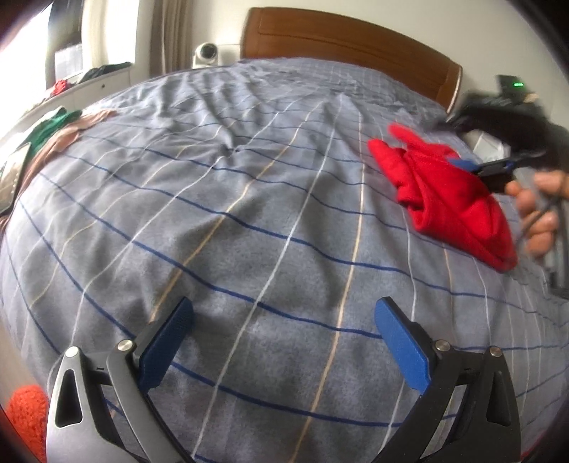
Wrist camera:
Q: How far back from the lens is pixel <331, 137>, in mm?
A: Roughly 283 mm from the viewpoint.
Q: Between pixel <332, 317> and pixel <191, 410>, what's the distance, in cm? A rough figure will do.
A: Close to 9 cm.
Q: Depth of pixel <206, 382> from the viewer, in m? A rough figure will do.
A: I'd say 0.08 m.
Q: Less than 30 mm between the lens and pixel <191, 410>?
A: No.
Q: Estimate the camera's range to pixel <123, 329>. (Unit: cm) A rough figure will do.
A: Looks like 9 cm.
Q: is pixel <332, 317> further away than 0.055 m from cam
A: Yes.
